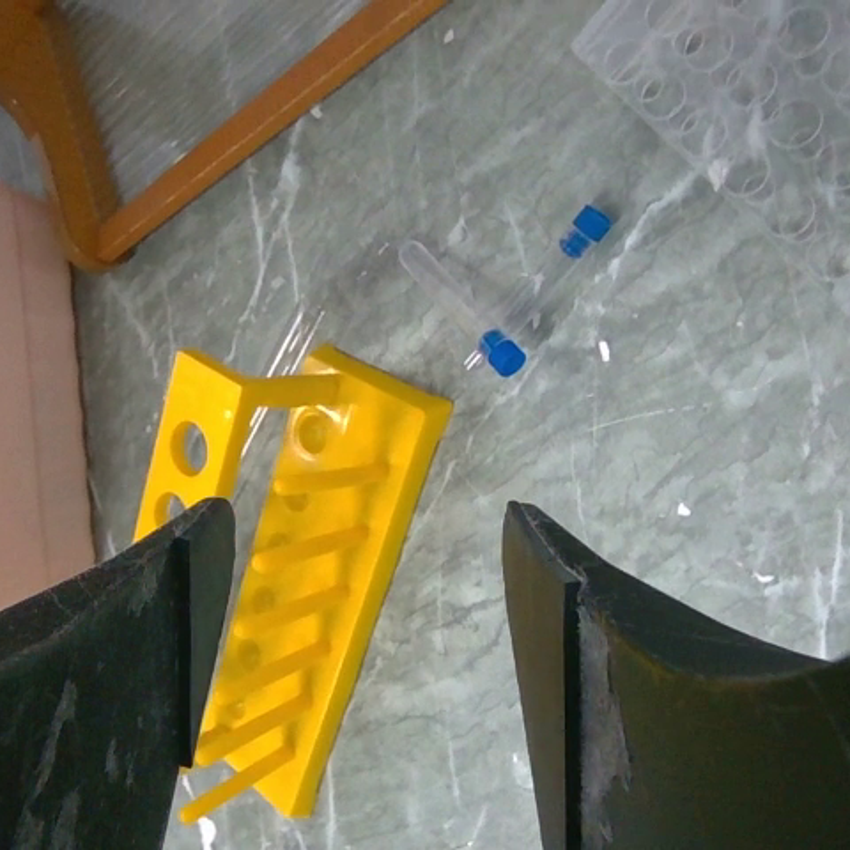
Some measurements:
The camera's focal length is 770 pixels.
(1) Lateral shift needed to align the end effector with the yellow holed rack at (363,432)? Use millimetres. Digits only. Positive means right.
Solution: -10
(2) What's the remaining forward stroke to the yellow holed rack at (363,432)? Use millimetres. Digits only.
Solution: 140
